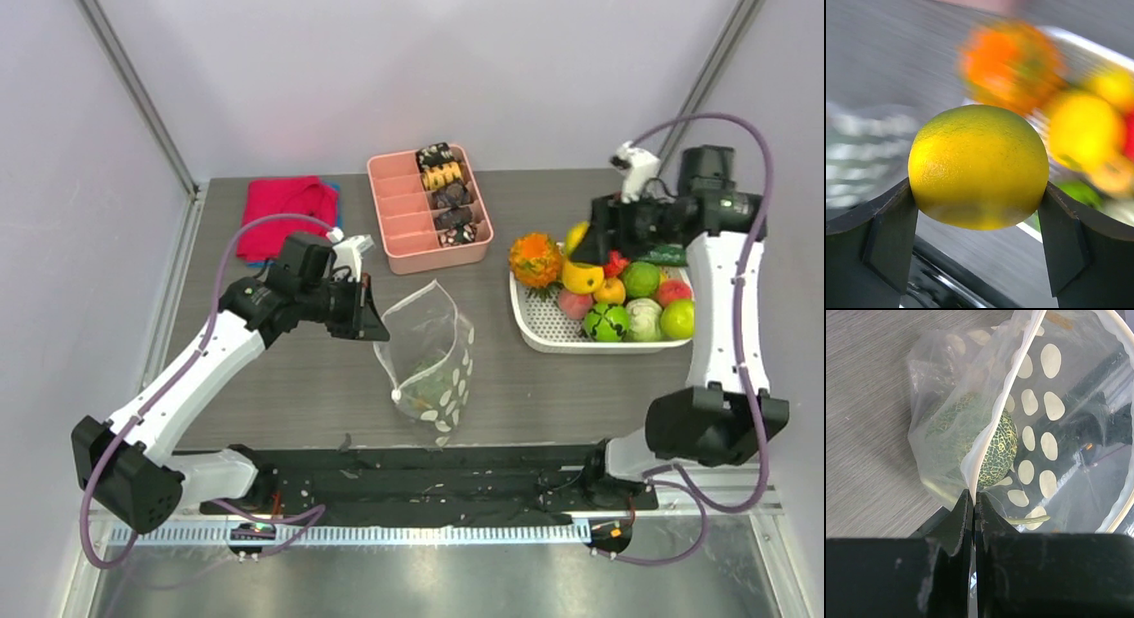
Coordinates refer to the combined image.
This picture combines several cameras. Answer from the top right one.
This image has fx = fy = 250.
Depth reading at the yellow-green fruit @ column 978, row 166?
The camera sees the yellow-green fruit @ column 978, row 166 at a depth of 4.2 inches.
What does the yellow-green fruit @ column 978, row 166 measure across?
The yellow-green fruit @ column 978, row 166 has a width of 2.6 inches.
